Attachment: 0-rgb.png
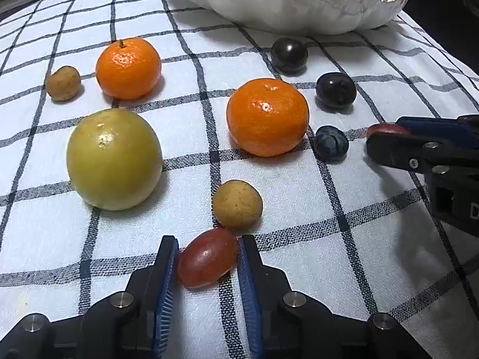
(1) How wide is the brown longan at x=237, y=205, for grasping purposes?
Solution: 22 millimeters
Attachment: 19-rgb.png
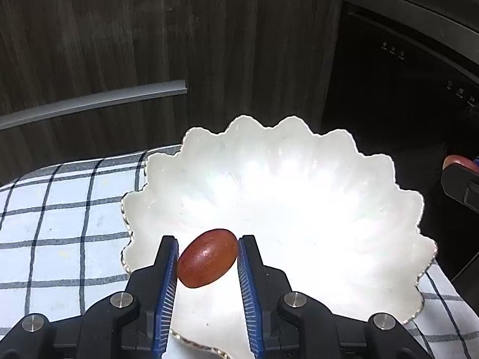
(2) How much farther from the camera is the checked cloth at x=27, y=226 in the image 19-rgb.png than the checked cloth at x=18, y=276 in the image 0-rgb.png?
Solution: 185 millimeters
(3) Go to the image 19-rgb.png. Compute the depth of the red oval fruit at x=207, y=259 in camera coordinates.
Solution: 111 millimeters
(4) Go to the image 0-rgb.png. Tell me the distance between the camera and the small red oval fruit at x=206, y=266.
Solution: 110 millimeters
